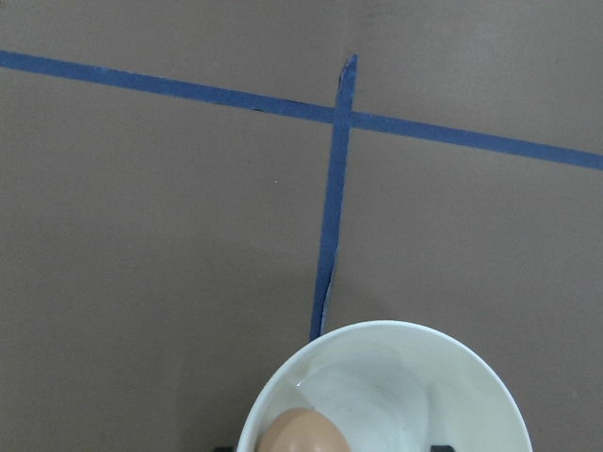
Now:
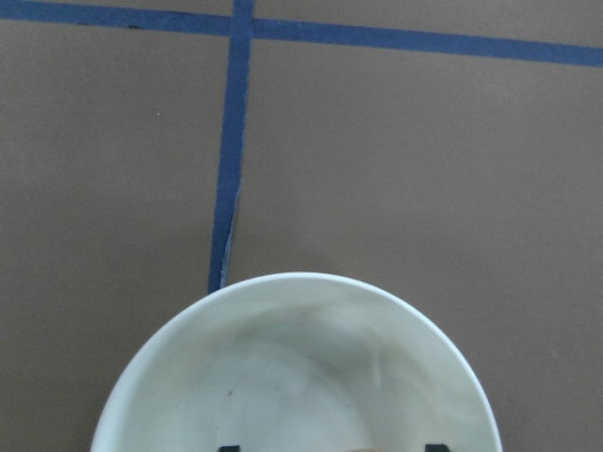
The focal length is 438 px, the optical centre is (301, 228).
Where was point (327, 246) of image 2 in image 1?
[403, 297]
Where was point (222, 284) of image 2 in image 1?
[323, 324]
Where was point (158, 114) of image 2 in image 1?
[276, 182]
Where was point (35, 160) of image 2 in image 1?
[177, 212]
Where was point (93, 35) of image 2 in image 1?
[227, 114]
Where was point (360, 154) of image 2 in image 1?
[430, 226]
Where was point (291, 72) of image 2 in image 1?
[380, 156]
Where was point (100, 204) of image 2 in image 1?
[228, 251]
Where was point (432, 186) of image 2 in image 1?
[485, 256]
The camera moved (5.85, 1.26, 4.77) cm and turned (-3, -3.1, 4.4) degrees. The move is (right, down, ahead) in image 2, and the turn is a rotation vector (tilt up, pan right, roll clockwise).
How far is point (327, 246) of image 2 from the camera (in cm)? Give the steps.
Same point in image 1: (403, 297)
Lens distortion: small
Without the rotation = (403, 297) rotated by (3, 3.1, -4.4) degrees = (432, 266)
Disparity in x = 432 - 327 = 105 px
Pixels from centre = 432 - 301 = 131 px
Depth = (focal length * move right - pixels from centre * move ahead) / disparity = (438 * 5.85 - 131 * 4.77) / 105 = (2562.3 - 624.87) / 105 = 1937.43 / 105 = 18.5 cm
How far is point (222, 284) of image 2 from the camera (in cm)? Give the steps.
Same point in image 1: (323, 324)
Lens distortion: small
Without the rotation = (323, 324) rotated by (3, 3.1, -4.4) degrees = (353, 298)
Disparity in x = 353 - 222 = 131 px
Pixels from centre = 353 - 301 = 52 px
Depth = (focal length * move right - pixels from centre * move ahead) / disparity = (438 * 5.85 - 52 * 4.77) / 131 = (2562.3 - 248.04) / 131 = 2314.26 / 131 = 17.7 cm
